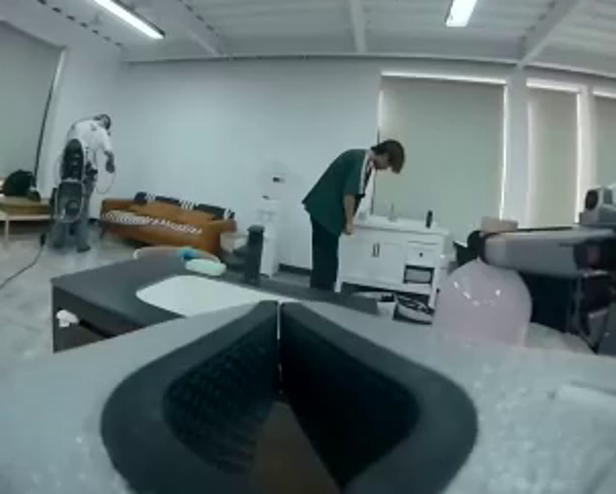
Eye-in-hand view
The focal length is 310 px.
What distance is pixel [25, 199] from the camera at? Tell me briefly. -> Around 9.6 ft.
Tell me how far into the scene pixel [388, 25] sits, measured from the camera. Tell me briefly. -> 9.0 ft or so.
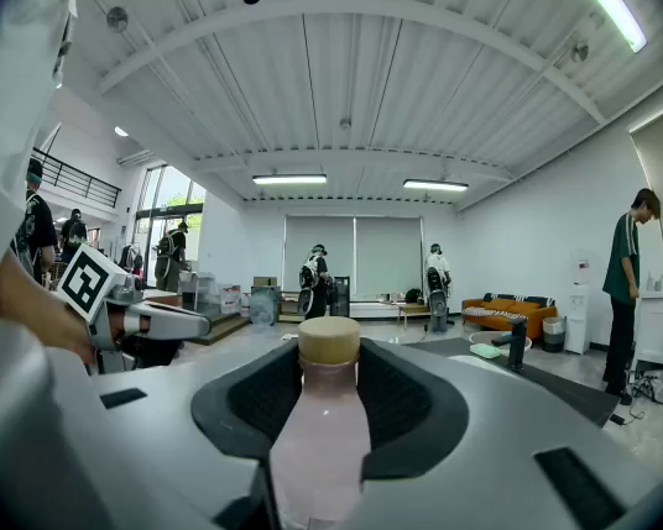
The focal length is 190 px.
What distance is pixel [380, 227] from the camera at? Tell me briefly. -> Around 15.4 ft.
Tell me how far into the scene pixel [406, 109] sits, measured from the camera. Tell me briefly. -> 5.3 ft or so.
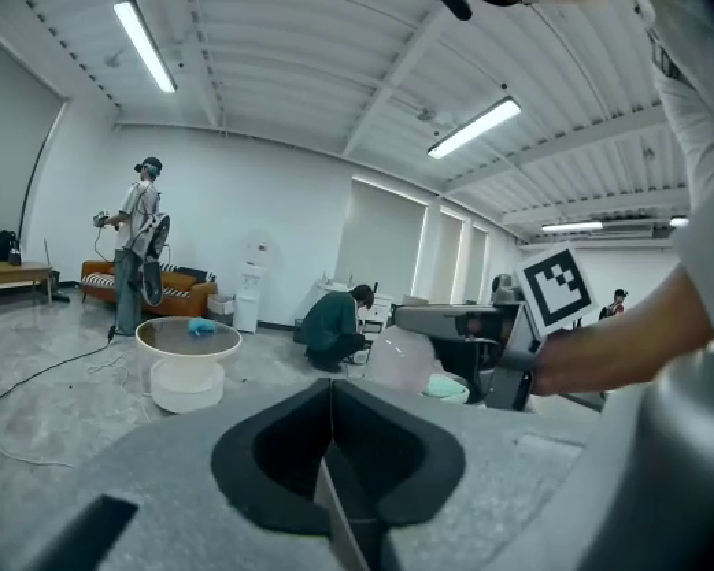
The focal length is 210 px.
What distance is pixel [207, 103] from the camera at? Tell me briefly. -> Around 5.3 ft.
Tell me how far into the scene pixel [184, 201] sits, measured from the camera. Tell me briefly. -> 7.3 ft or so.
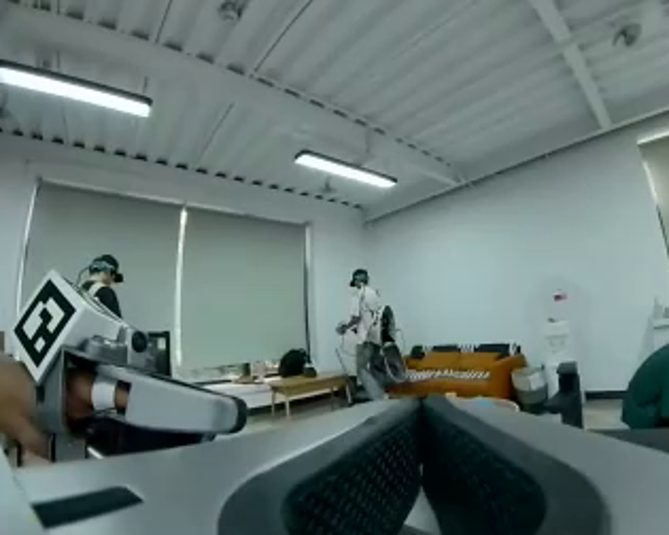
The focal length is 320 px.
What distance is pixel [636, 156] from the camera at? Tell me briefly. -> Around 7.2 ft.
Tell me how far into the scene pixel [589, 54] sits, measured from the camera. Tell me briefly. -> 5.4 ft or so.
